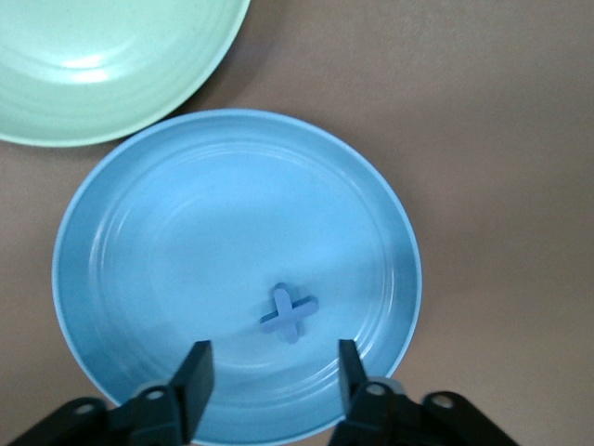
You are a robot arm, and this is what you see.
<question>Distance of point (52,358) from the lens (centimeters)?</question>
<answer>23.0 cm</answer>
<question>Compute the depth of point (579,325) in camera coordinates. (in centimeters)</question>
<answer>24.0 cm</answer>
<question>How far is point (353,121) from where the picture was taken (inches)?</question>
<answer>8.0 in</answer>
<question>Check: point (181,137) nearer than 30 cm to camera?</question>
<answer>yes</answer>
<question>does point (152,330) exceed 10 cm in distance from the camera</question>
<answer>yes</answer>
